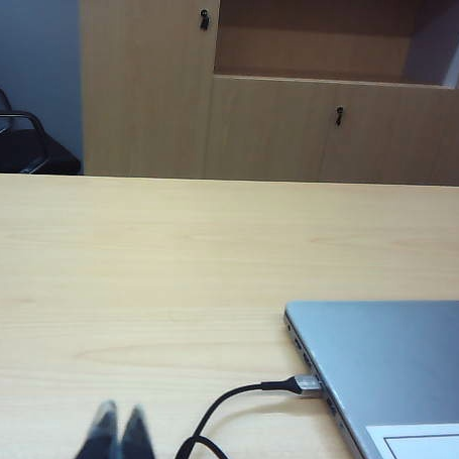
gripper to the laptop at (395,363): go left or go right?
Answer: Right, I think.
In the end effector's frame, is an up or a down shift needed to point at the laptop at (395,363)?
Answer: Move the gripper down.
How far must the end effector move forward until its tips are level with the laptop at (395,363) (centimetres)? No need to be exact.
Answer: I'd say 18 cm.
